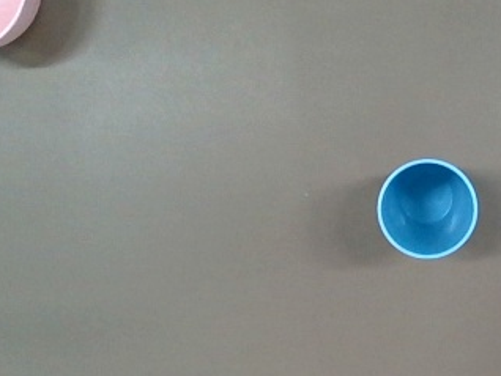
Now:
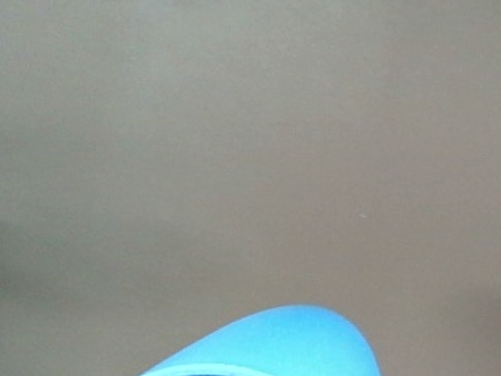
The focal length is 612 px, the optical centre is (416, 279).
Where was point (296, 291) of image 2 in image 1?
[268, 278]
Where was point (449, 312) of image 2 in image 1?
[405, 260]
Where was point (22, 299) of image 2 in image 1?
[30, 353]
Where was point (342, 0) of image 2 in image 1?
[241, 17]
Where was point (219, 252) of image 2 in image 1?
[192, 262]
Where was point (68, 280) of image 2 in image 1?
[66, 324]
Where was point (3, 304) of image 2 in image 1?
[14, 362]
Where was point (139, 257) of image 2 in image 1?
[123, 285]
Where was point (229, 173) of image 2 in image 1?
[183, 189]
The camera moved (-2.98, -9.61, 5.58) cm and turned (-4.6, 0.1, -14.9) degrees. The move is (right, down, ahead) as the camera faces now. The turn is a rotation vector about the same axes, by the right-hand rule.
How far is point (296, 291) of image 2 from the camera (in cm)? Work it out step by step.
Match in image 1: (268, 278)
Lens distortion: small
Without the rotation = (268, 278) rotated by (4.6, -0.1, 14.9) degrees = (278, 191)
Shift in y = 191 − 291 = -100 px
Pixels from centre = 191 − 279 = -88 px
Depth = (focal length × move down − pixels from centre × move ahead) / shift = (612 × (-9.61) − (-88) × 5.58) / (-100) = (-5881.32 − (-491.04)) / (-100) = -5390.28 / (-100) = 53.9 cm
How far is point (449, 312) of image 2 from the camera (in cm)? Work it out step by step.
Match in image 1: (405, 260)
Lens distortion: small
Without the rotation = (405, 260) rotated by (4.6, -0.1, 14.9) degrees = (416, 209)
Shift in y = 209 − 312 = -103 px
Pixels from centre = 209 − 279 = -70 px
Depth = (focal length × move down − pixels from centre × move ahead) / shift = (612 × (-9.61) − (-70) × 5.58) / (-103) = (-5881.32 − (-390.6)) / (-103) = -5490.72 / (-103) = 53.3 cm
